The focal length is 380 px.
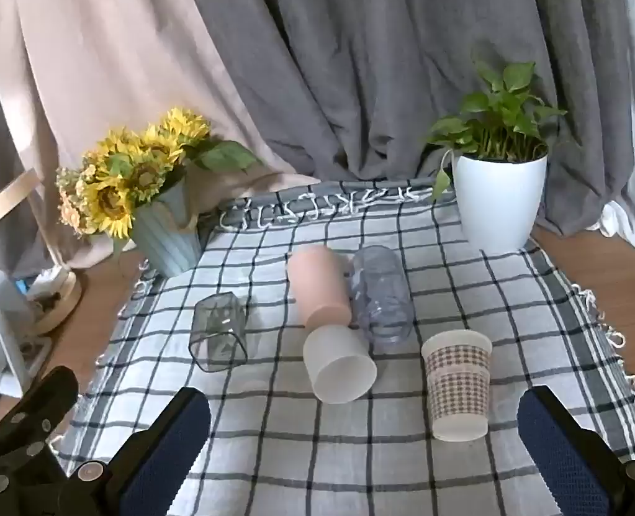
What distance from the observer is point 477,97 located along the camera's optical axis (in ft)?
1.340

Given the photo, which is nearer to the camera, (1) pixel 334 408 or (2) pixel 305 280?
(1) pixel 334 408

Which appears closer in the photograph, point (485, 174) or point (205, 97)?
point (485, 174)

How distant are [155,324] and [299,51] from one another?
48.3cm

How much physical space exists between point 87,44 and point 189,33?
0.196 metres

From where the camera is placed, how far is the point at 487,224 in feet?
1.645

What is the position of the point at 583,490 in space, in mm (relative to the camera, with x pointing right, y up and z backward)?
(57, -50, -57)

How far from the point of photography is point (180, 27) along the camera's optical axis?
0.560m

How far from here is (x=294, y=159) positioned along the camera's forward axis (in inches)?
29.70

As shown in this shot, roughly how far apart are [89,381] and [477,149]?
659 mm

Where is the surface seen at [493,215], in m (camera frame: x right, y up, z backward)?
(0.240, 0.061, -0.484)

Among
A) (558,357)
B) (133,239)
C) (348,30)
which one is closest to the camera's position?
(558,357)

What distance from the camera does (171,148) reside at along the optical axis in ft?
1.776

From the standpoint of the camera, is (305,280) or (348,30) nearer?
(305,280)

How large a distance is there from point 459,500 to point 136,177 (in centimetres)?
55.4

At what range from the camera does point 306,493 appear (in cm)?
30.8

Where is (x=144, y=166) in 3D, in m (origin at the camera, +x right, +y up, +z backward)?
(-0.253, 0.133, -0.505)

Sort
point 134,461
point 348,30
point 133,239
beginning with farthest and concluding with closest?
point 133,239, point 348,30, point 134,461

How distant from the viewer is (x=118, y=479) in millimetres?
65

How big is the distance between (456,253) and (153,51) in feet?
1.990

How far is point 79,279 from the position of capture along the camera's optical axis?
76.5 cm

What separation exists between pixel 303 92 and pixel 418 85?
0.601 feet

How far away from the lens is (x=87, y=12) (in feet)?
1.612
